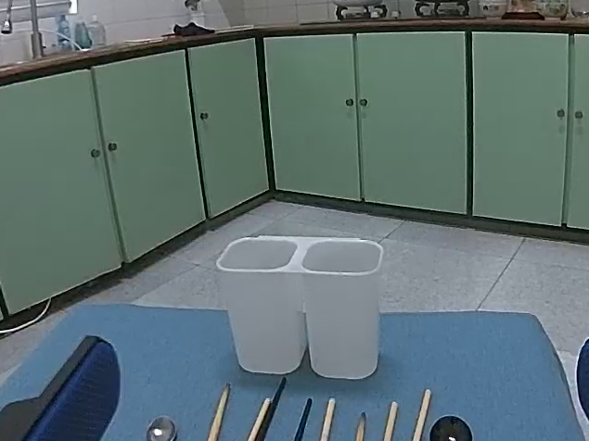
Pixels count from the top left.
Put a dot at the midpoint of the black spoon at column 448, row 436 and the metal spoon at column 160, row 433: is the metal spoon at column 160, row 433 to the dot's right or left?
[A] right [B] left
[B] left

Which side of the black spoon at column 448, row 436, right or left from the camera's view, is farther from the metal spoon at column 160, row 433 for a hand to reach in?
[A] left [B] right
[B] right

